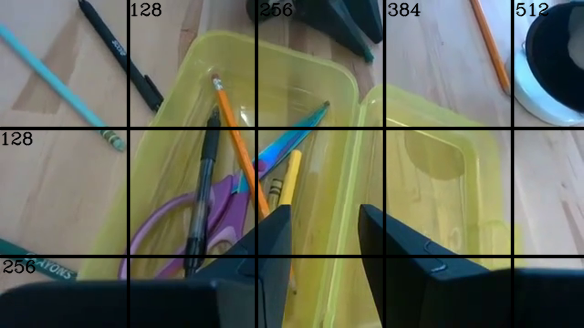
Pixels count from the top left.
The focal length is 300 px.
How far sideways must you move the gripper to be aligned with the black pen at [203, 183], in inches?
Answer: left 3.2in
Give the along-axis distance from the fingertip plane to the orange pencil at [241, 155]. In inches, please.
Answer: 4.8in
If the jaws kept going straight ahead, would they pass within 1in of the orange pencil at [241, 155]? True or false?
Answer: false
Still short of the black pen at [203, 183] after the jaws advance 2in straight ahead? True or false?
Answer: true
